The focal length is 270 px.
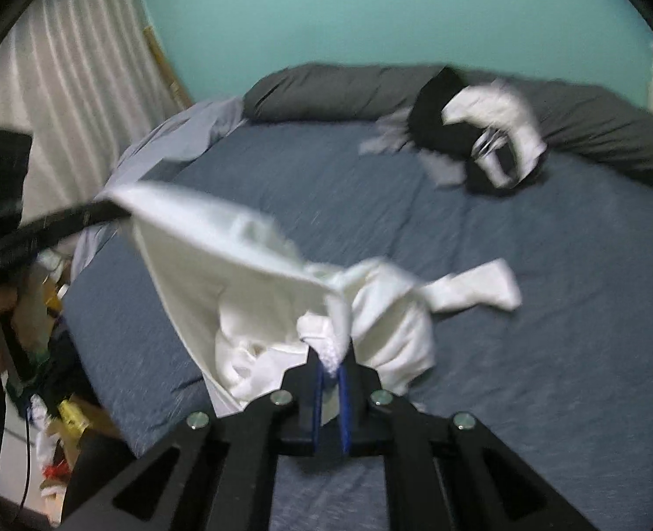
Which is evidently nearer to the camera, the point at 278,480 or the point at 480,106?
the point at 278,480

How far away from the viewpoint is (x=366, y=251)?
45.2 centimetres

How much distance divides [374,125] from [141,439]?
3.342ft

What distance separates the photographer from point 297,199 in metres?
0.607

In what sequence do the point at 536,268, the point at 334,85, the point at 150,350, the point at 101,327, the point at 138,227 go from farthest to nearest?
the point at 334,85
the point at 101,327
the point at 150,350
the point at 536,268
the point at 138,227

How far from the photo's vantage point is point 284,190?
0.651m

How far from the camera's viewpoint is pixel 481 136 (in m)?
0.502

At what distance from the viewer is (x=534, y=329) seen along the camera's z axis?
0.283 metres

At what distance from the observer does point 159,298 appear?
1.660 ft

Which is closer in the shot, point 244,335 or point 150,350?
point 244,335

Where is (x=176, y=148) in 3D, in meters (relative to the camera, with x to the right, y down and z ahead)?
(-0.724, -0.572, 1.062)

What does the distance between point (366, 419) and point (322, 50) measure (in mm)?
1409

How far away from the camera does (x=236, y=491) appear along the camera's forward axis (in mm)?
43

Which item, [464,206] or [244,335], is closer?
[244,335]

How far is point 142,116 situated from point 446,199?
74.65 inches

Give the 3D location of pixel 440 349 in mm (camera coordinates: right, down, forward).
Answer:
(148, 108, 314)

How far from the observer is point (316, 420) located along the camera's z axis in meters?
0.074

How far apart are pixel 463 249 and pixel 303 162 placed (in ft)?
1.685

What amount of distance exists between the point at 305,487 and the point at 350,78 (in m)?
1.116

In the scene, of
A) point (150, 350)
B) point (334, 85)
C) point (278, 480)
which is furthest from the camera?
point (334, 85)

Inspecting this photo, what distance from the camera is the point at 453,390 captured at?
27.5cm

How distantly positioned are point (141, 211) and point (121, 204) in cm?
2.6

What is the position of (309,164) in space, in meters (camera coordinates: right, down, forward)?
(-0.047, -0.280, 0.711)
